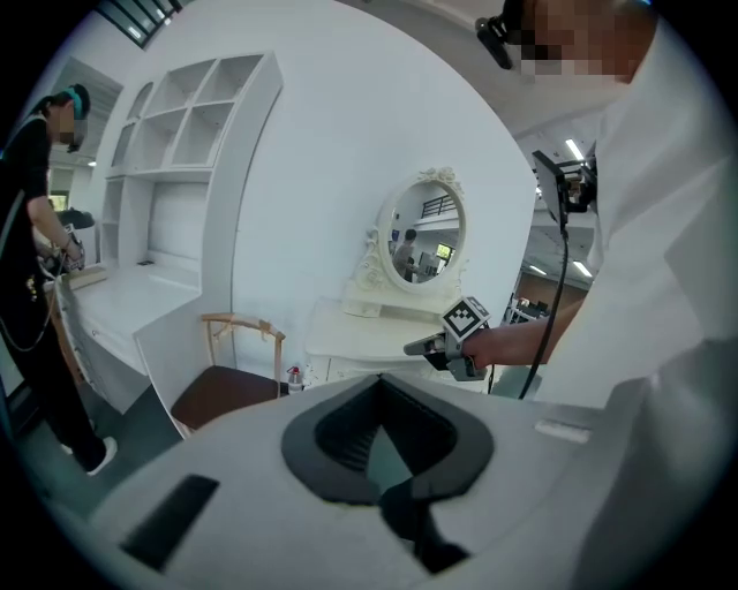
3D distance between point x=239, y=357 and the table at x=358, y=335 (centimetres): 94.2
the table at x=358, y=335 depth estimate (centimetres): 65.9
spatial distance point x=432, y=176 to point x=479, y=236 (centimetres): 48.7
